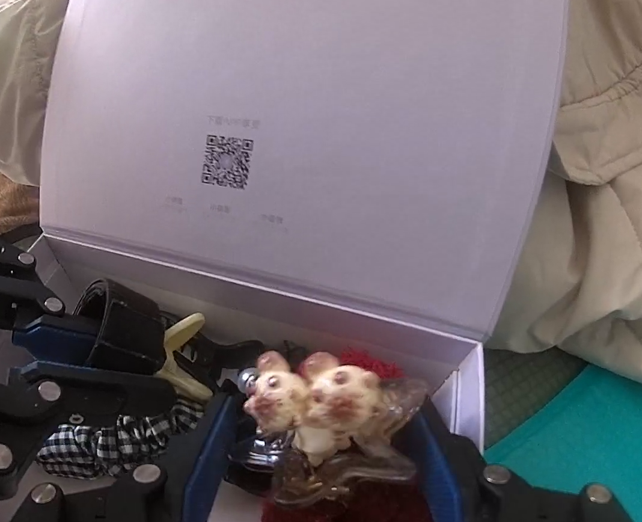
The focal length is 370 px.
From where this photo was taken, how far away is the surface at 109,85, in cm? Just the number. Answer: 13.0
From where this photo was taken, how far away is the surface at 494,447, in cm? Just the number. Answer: 15.3
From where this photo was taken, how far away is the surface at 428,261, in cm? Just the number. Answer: 12.6
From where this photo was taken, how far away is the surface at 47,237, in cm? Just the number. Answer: 15.8
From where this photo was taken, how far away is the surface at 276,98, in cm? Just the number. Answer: 12.1
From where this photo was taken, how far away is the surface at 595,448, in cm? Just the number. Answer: 14.9
